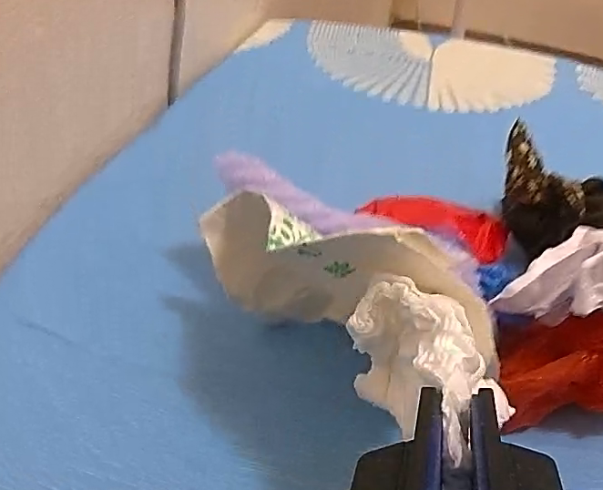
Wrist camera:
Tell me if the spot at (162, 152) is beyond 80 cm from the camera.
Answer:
Nope
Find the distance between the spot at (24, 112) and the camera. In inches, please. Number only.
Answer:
11.6
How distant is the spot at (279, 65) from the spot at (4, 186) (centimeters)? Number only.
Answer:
31.4
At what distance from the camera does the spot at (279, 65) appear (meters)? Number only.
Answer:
0.532
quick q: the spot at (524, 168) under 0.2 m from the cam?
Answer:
Nope
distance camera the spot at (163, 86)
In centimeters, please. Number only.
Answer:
45.4
